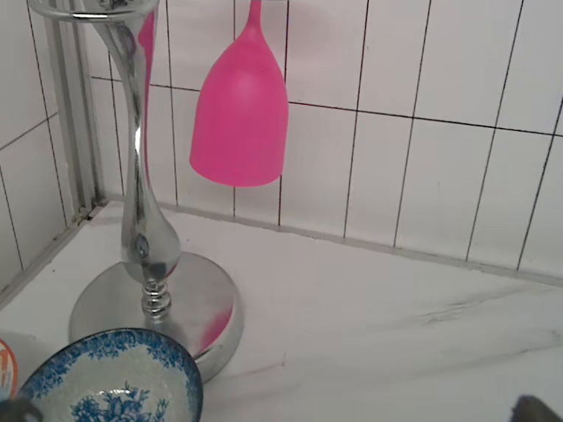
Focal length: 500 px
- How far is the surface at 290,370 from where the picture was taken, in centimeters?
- It's roughly 41.9cm from the lens.
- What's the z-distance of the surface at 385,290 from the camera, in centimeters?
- 49.3cm.
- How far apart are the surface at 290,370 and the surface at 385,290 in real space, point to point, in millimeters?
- Close to 126mm.
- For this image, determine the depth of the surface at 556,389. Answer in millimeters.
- Estimated at 420mm.
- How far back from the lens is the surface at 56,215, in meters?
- I'd estimate 0.604m.
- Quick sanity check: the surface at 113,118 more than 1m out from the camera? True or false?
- false
